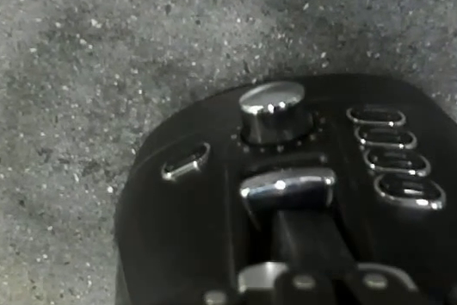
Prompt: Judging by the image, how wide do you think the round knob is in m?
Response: 0.022m

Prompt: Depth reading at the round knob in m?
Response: 0.214m

